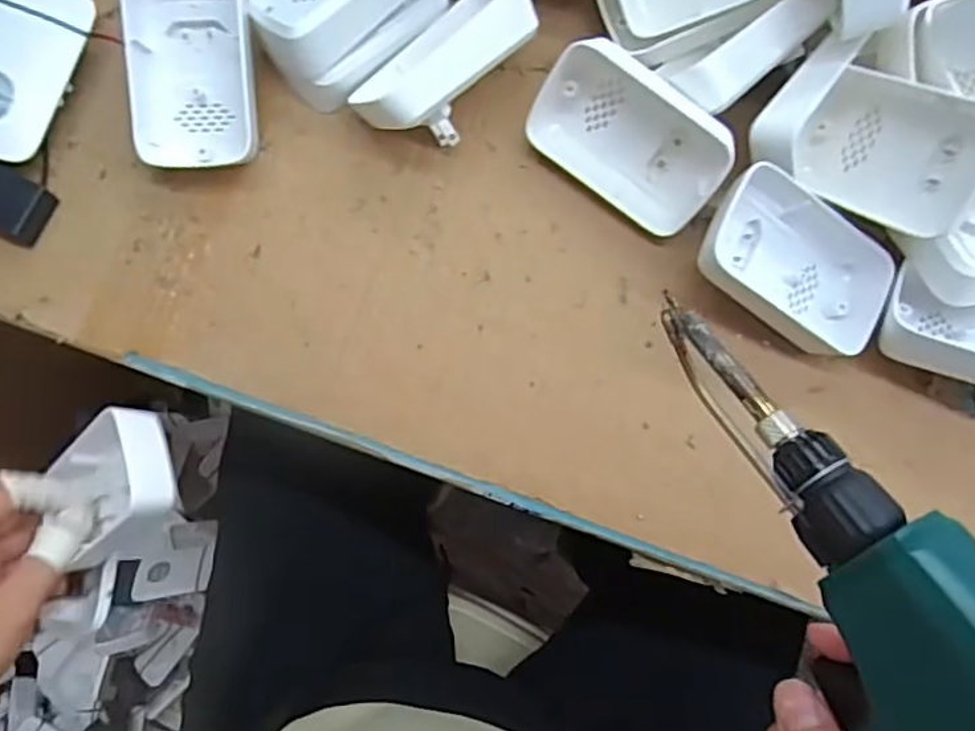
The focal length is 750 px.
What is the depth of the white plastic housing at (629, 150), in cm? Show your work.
Endpoints: (547, 76), (712, 197)
True size ≈ 10.1 cm
Size in pixels = √((712 - 547)² + (197 - 76)²) = 205 px
Depth = focal length · true size / size in pixels = 750 · 10.1 / 205 = 37.0 cm
